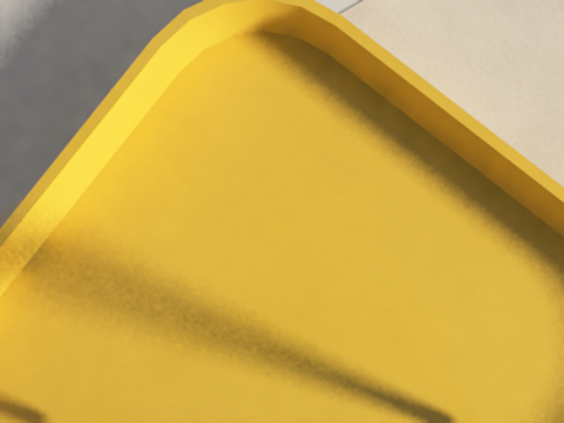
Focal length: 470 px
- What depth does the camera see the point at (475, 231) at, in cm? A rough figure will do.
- 13 centimeters
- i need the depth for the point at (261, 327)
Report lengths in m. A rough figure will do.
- 0.13 meters
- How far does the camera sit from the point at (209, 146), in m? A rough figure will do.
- 0.13 meters
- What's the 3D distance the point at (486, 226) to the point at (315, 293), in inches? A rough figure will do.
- 2 inches
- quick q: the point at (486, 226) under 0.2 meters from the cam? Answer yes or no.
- Yes
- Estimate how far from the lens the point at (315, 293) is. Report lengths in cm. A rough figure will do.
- 13 centimeters
